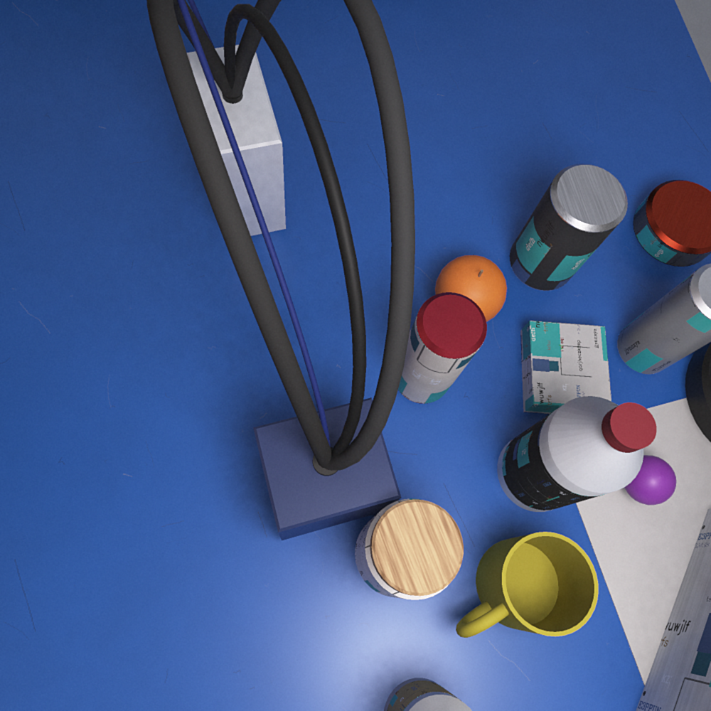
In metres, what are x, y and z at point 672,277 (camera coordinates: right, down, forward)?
(0.322, -0.079, 0.662)

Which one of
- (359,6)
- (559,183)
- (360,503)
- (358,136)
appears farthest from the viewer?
(358,136)

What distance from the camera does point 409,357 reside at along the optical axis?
0.52 meters

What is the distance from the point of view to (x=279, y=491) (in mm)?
467

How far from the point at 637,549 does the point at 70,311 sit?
55.0 centimetres

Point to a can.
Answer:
[567,226]

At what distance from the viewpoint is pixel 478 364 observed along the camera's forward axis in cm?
61.4

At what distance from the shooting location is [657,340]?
565 millimetres

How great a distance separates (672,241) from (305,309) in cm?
36.3

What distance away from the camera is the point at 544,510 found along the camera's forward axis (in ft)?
1.85

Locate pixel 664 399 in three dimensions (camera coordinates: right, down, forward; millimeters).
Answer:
(292, 42, 617)

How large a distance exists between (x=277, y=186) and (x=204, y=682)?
0.41 meters

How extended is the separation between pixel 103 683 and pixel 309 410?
300mm

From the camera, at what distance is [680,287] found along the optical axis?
527mm

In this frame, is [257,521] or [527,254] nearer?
[257,521]

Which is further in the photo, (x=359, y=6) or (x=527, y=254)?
(x=527, y=254)

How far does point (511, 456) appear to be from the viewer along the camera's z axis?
543 millimetres

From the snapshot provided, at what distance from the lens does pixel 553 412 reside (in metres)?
0.48
